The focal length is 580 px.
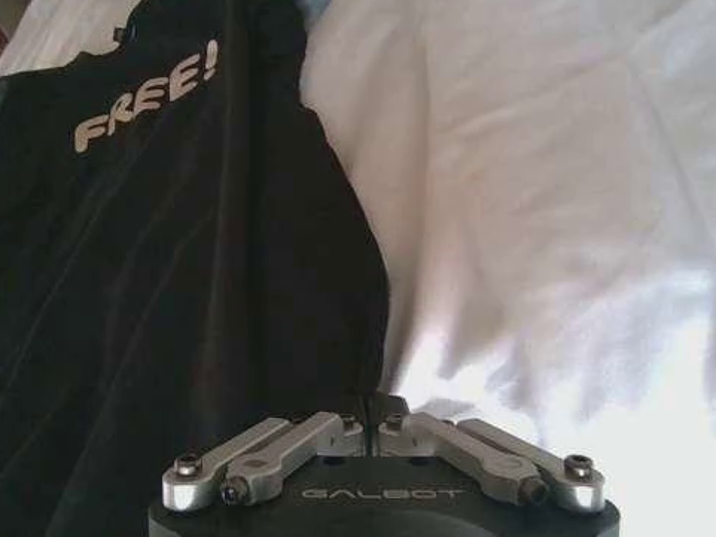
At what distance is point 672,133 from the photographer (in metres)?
0.228

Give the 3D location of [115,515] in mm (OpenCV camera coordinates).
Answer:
(-104, 106, 242)

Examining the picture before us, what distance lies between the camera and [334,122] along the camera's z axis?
0.352 m

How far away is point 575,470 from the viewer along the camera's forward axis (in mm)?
126

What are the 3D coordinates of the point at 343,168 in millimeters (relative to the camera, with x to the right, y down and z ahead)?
(-8, -55, 323)

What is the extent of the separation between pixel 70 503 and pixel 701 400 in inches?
9.87

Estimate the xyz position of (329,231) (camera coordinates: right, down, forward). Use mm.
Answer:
(-14, -19, 293)

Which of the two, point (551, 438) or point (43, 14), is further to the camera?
point (43, 14)

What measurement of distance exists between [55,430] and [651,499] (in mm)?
270

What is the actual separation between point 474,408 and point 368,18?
0.976 feet

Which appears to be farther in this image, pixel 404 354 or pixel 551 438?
pixel 404 354

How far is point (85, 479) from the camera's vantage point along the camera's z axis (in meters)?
0.256

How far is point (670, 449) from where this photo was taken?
180mm

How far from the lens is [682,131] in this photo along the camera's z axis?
22.6cm

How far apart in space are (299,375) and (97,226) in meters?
0.211

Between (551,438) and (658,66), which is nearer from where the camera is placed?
(551,438)

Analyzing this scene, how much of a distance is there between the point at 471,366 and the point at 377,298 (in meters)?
0.055

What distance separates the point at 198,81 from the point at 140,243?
0.216 metres

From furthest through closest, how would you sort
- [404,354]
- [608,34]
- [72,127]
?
[72,127] → [608,34] → [404,354]

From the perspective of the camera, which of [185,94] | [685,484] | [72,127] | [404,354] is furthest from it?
[72,127]

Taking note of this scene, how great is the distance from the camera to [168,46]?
571 mm

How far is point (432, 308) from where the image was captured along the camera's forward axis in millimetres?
245

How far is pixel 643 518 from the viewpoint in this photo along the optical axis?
0.584 feet
